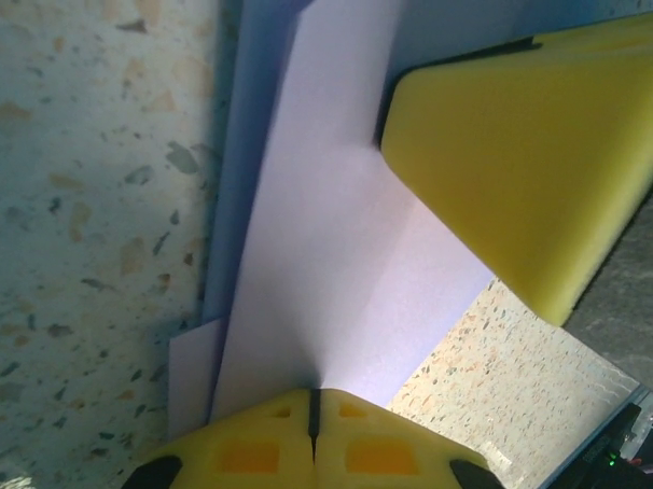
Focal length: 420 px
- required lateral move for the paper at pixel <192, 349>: Left.
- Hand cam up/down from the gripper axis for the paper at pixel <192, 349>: Up.
